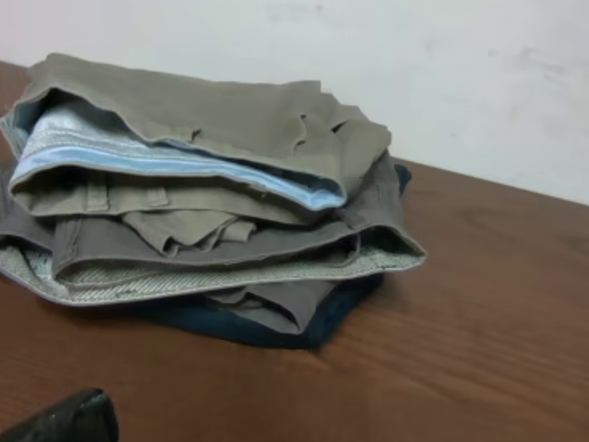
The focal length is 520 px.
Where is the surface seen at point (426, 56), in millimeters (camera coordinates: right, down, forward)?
(145, -179, 552)

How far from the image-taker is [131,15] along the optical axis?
2.032ft

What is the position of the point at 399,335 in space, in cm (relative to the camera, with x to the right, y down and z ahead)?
(7.4, 8.0, 35.2)

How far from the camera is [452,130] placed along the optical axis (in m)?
0.583

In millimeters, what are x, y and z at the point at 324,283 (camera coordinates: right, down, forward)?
(19, 37, 307)

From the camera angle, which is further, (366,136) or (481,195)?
(481,195)

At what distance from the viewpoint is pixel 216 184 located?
0.294 meters

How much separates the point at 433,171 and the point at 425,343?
294mm

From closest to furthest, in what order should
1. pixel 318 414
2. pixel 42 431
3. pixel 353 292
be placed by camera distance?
pixel 42 431 → pixel 318 414 → pixel 353 292

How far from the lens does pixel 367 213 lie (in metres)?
0.317

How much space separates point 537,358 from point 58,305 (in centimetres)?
32.1

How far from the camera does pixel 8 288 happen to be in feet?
1.152

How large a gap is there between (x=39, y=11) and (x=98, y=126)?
0.438m

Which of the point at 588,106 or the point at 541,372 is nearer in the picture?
the point at 541,372

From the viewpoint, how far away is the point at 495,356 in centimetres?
34.5

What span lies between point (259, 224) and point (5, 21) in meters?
0.535

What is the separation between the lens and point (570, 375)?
336 millimetres

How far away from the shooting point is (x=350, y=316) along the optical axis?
0.364 metres

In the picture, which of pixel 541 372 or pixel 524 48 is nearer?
pixel 541 372

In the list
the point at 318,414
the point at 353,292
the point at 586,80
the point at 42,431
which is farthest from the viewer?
the point at 586,80

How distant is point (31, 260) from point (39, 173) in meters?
0.046

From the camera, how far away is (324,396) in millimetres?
302

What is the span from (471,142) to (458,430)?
0.379m
